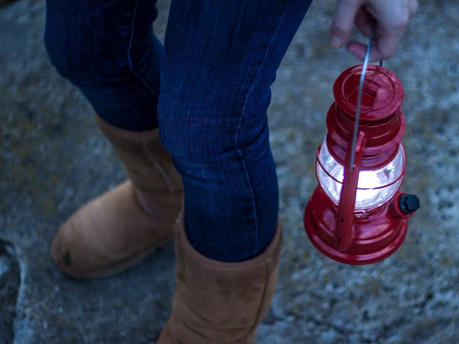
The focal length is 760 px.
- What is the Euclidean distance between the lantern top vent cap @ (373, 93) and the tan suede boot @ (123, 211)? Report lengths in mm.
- The distance is about 555 millimetres.
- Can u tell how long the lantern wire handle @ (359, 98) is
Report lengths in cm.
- About 15.1 centimetres.
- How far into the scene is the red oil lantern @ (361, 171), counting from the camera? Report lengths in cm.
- Looks like 87.4 centimetres.
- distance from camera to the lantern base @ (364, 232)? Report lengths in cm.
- 93.9 centimetres from the camera.
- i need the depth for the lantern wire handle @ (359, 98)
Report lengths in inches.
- 31.2 inches from the camera.
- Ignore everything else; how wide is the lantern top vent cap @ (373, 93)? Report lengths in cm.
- It's about 7.8 centimetres across.
